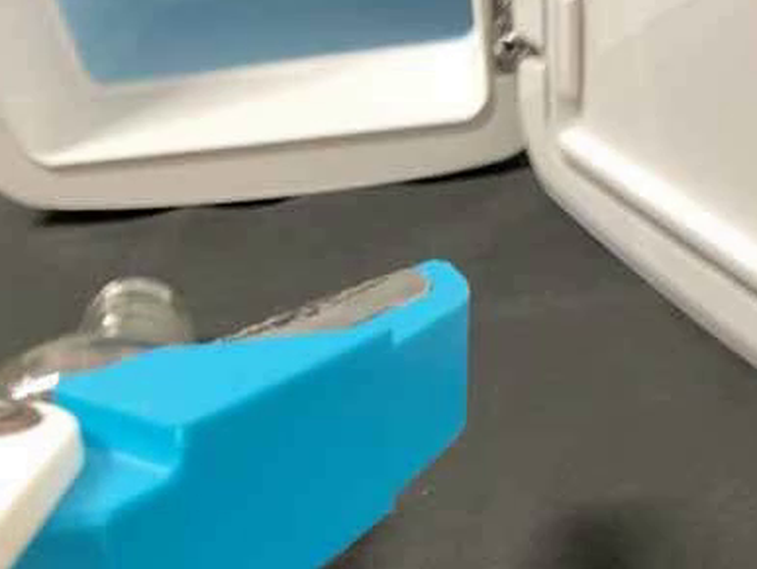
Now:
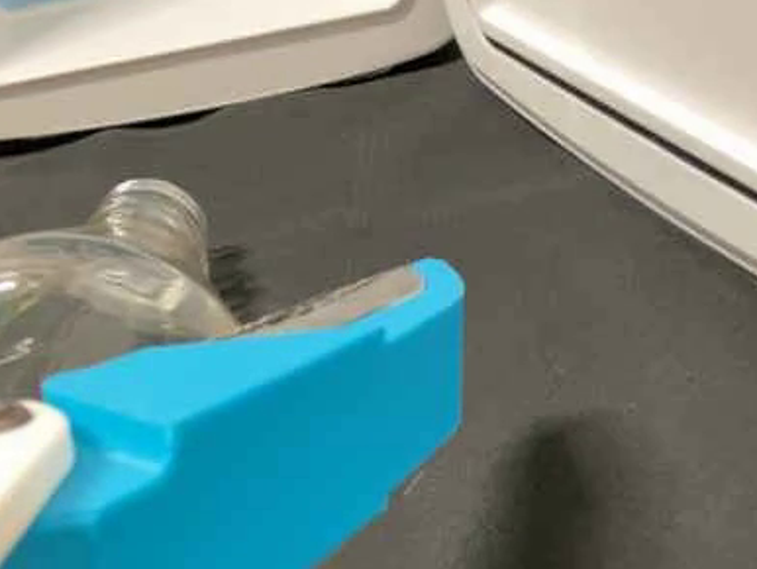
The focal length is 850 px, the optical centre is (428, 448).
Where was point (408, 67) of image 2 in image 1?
[479, 173]
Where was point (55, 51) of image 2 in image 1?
[144, 132]
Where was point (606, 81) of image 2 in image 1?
[680, 214]
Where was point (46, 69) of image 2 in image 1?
[135, 149]
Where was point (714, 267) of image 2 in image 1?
out of view
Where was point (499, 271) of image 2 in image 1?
[567, 383]
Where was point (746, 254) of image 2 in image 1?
out of view
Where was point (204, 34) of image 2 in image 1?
[288, 128]
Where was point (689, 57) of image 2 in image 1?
out of view
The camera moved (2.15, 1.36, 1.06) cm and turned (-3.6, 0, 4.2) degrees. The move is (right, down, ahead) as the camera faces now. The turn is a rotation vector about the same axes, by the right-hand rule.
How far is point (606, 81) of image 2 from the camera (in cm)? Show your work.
Match in image 1: (680, 214)
Lens distortion: small
Corrected for the turn = (680, 214) rotated by (3.6, 0, -4.2) degrees = (665, 137)
Shift in x = 665 - 606 = 59 px
Pixels from centre = 665 - 428 = 237 px
Depth = (focal length · move right - pixels from centre · move ahead) / shift = (850 · 2.15 - 237 · 1.06) / 59 = (1827.5 - 251.22) / 59 = 1576.28 / 59 = 26.7 cm
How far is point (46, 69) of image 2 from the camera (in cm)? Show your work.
Match in image 1: (135, 149)
Lens distortion: small
Corrected for the turn = (135, 149) rotated by (3.6, 0, -4.2) degrees = (104, 111)
Shift in x = 104 - 46 = 58 px
Pixels from centre = 104 - 428 = -324 px
Depth = (focal length · move right - pixels from centre · move ahead) / shift = (850 · 2.15 - (-324) · 1.06) / 58 = (1827.5 - (-343.44)) / 58 = 2170.94 / 58 = 37.4 cm
